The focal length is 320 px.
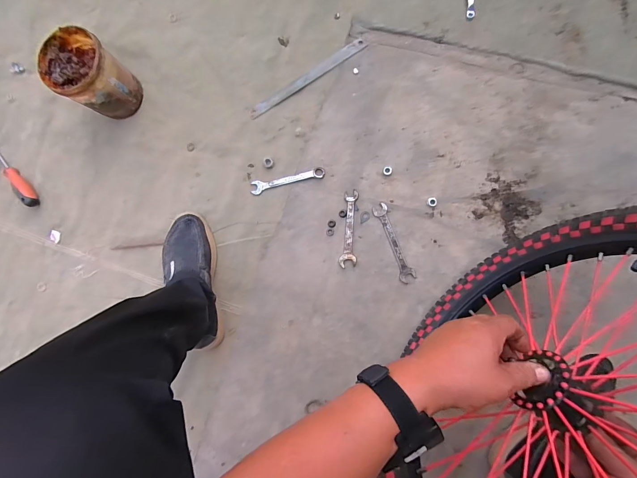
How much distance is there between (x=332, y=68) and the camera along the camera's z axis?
2.102 feet

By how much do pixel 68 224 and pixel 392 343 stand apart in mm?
735

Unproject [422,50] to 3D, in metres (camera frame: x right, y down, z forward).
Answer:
(0.202, -0.363, 0.619)

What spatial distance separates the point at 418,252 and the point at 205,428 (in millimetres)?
563

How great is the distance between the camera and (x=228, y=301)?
2.158ft

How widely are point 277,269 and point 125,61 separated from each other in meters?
0.55

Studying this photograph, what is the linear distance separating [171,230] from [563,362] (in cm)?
64.6

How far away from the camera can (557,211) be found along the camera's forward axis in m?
0.58

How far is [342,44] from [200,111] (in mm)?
321

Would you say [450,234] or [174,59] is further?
[174,59]

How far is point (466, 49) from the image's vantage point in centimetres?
60.7

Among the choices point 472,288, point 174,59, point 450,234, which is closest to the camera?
point 472,288

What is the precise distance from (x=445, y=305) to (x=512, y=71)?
0.45 m

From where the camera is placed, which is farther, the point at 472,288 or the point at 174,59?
the point at 174,59

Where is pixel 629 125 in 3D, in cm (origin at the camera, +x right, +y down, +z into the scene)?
(55.8, -20.4, 57.6)

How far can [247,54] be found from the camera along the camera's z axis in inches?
26.05

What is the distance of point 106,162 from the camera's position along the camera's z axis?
0.71m

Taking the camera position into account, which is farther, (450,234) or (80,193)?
(80,193)

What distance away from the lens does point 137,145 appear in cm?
69.9

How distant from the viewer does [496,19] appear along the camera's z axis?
604 mm

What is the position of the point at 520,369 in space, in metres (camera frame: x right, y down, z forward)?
(0.195, 0.126, 0.310)

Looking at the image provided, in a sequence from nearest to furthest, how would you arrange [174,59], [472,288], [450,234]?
[472,288], [450,234], [174,59]

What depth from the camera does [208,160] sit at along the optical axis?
67.6 centimetres
